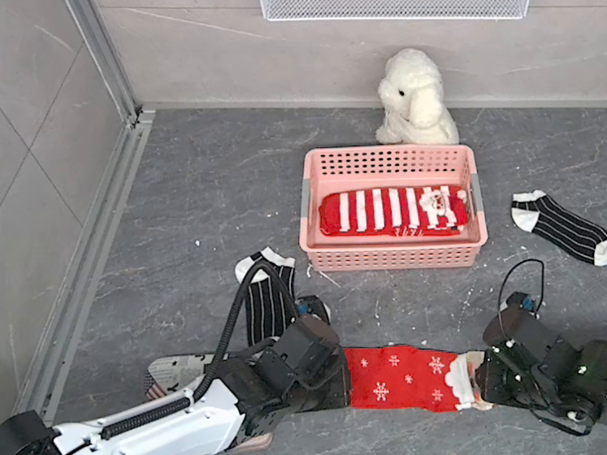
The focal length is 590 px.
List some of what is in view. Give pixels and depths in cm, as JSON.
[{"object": "red white santa sock", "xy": [392, 211], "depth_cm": 102.2}, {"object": "white plush toy", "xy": [409, 92], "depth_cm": 99.5}]
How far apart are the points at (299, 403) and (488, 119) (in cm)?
70.8
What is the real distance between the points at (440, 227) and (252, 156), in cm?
39.9
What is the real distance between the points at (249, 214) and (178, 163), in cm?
19.7
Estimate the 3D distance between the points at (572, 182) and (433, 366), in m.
0.457
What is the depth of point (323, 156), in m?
1.057
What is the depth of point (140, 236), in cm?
103.9
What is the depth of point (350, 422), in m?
0.840
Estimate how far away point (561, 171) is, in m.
1.131
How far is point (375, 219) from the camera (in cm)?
101.9
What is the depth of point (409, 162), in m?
1.082
